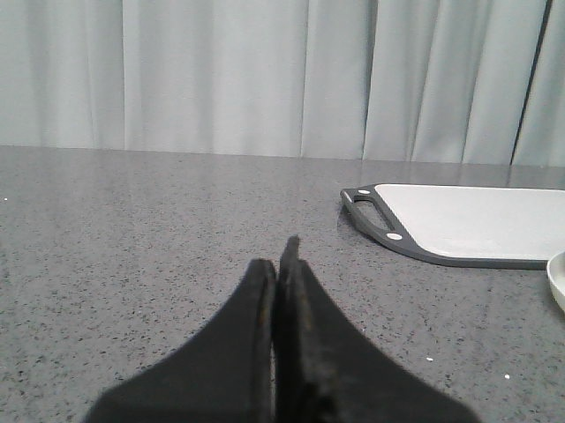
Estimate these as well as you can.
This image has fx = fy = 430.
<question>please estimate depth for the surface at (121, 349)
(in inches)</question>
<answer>about 10 in</answer>
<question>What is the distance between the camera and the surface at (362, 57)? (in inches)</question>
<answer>about 29 in</answer>
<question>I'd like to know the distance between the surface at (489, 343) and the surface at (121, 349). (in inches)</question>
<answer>about 9 in</answer>
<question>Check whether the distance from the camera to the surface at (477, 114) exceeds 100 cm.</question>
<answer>no</answer>
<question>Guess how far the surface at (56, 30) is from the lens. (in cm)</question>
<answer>about 72 cm</answer>
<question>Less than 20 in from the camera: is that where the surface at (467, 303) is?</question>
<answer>yes</answer>
